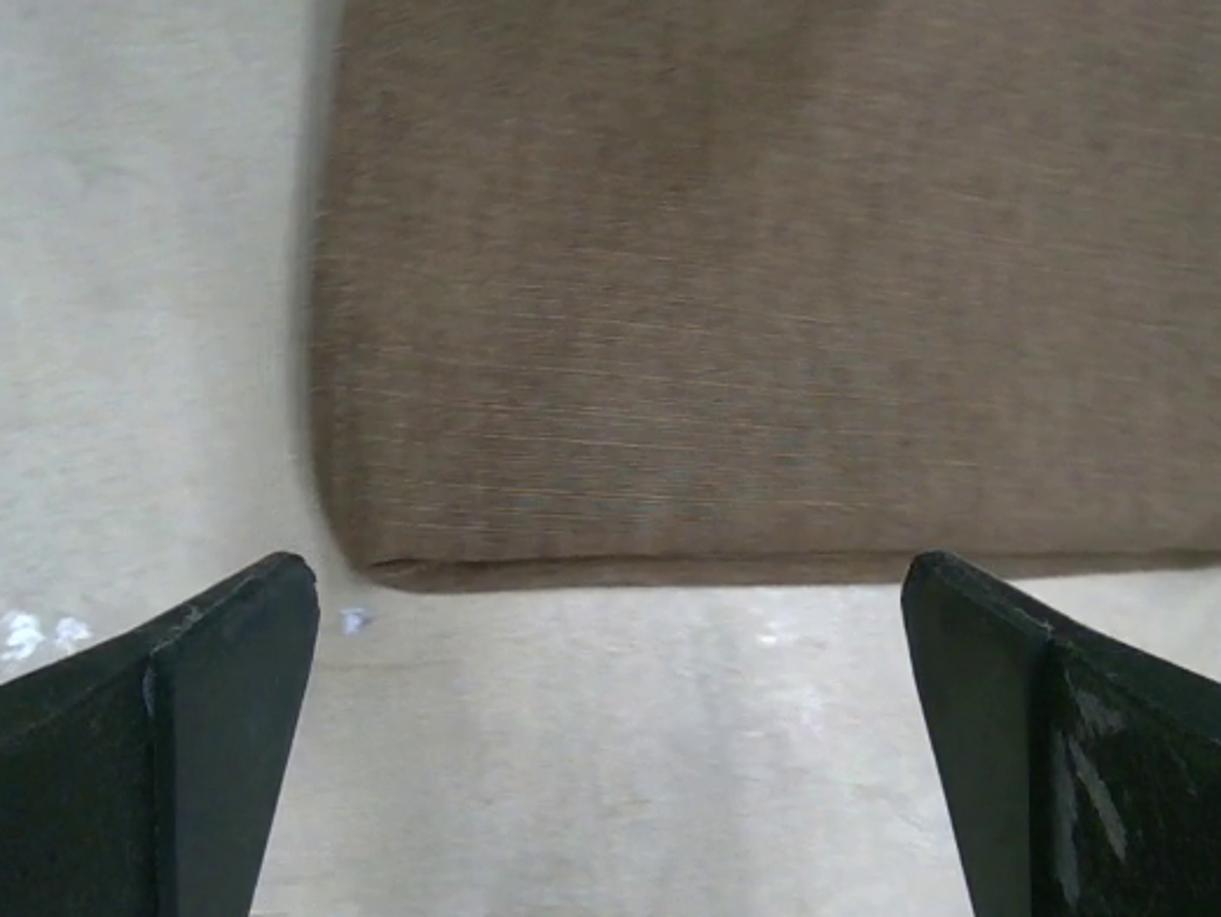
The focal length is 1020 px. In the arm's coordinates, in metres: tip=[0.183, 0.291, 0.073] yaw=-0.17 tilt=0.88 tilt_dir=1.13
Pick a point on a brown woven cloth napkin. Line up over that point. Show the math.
Brown woven cloth napkin: pixel (831, 188)
Going straight down, the gripper lands at: (529, 530)
Gap right in the image: about 0.066 m
Gap up in the image: about 0.070 m
Image right, in the arm's axes = (cos(yaw), sin(yaw)) = (cos(-0.17), sin(-0.17)) = (0.986, -0.169)
Image up, in the arm's axes = (-sin(yaw), cos(yaw)) = (0.169, 0.986)
Move = gap right * image right + gap up * image up = 0.066 * (0.986, -0.169) + 0.070 * (0.169, 0.986) = (0.077, 0.058) m
Target = tip + move = (0.183, 0.291) + (0.077, 0.058) = (0.260, 0.349) m
Distance to move = sqrt(0.077^2 + 0.058^2) = 0.096 m
Lined up already (within 0.02 m)? 0.096 >= 0.02, so no
